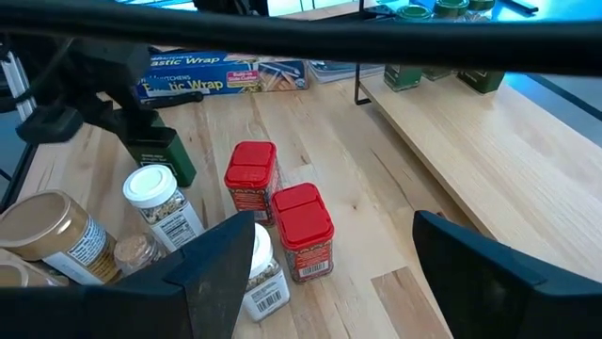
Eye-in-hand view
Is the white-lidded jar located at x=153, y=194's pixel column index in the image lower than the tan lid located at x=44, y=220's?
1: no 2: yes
1: no
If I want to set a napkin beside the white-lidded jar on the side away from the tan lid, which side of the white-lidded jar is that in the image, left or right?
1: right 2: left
1: right
